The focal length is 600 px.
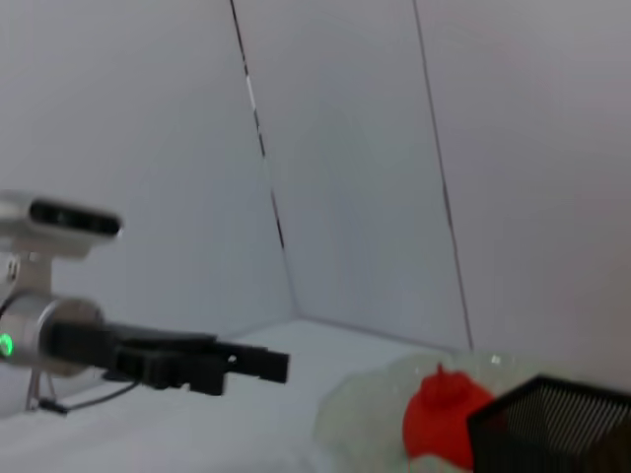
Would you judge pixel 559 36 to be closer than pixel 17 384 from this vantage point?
Yes

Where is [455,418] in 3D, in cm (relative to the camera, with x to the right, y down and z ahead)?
(10.5, 14.3, 47.5)

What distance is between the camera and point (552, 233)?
1.948ft

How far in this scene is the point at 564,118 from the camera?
0.554 m

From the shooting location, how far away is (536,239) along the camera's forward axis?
2.006 ft

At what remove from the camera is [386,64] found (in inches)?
28.57

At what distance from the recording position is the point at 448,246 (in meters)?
0.718

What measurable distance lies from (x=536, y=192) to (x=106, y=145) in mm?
609

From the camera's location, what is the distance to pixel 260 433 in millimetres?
623

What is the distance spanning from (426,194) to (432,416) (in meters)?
0.314

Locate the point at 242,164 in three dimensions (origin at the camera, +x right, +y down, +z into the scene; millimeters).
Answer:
(-134, -123, 995)

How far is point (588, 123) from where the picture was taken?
53.6 cm

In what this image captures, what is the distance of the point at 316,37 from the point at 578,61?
1.285 feet

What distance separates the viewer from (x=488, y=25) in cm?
59.6

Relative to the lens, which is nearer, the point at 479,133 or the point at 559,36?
the point at 559,36

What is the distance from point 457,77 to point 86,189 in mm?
548

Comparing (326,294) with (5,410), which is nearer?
(5,410)
